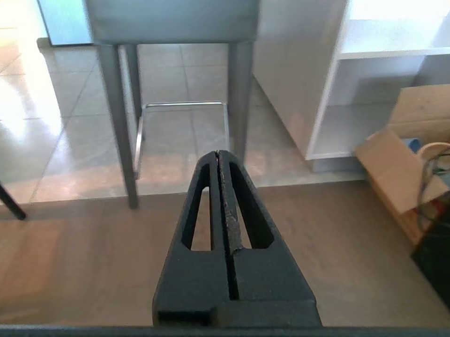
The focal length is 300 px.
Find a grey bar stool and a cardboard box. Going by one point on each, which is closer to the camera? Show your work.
Grey bar stool: at (130, 22), depth ≈ 65.5 cm
Cardboard box: at (432, 106), depth ≈ 92.1 cm
Depths: 65.5 < 92.1
Closer to the camera: grey bar stool
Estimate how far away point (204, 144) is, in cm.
128.0
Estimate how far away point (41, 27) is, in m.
2.266
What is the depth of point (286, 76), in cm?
114.9
